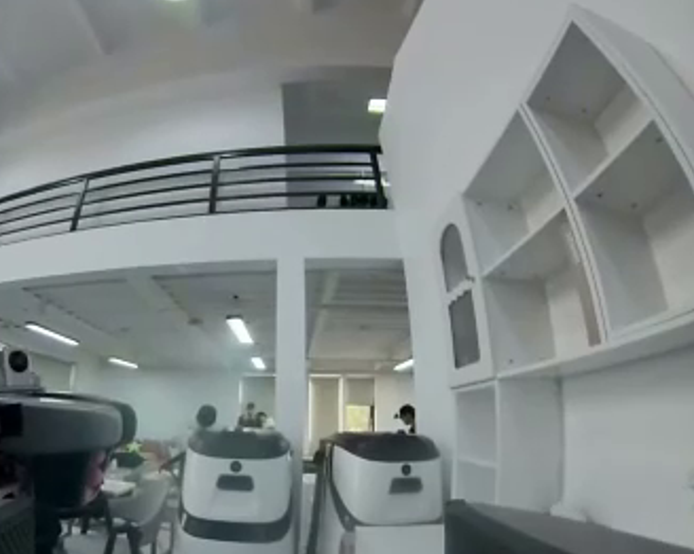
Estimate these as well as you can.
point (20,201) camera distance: 8 feet.
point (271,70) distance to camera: 12 feet.
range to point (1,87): 8 feet.
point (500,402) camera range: 3 feet.
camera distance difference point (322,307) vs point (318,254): 4 feet.
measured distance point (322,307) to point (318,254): 4 feet.
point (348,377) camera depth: 19 feet.
